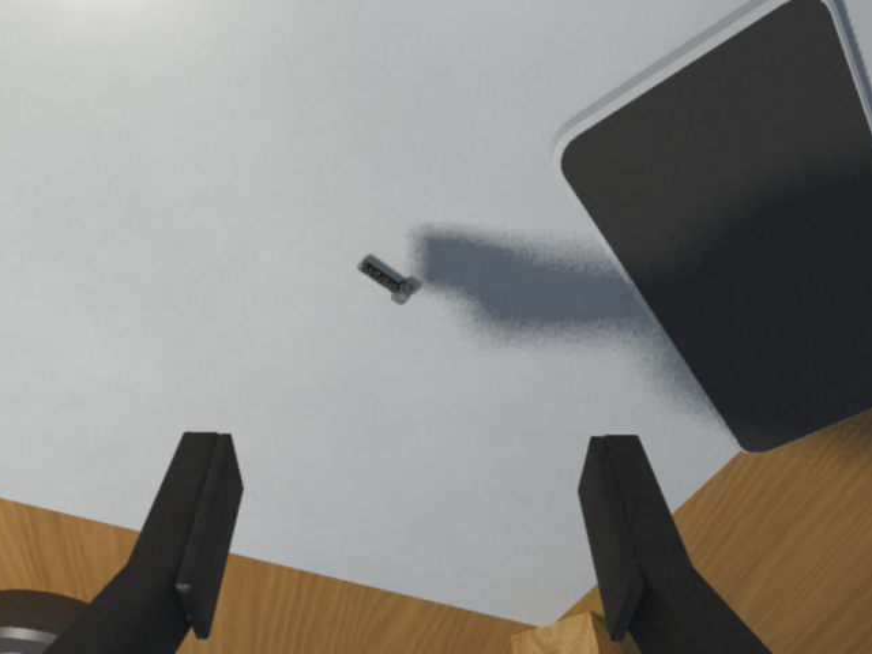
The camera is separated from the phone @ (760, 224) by 20 cm.
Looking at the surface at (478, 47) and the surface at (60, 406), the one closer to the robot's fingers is the surface at (478, 47).
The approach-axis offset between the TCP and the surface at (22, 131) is 9 cm.
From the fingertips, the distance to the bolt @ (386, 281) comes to 9 cm.
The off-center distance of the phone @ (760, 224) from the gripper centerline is 10 cm right.
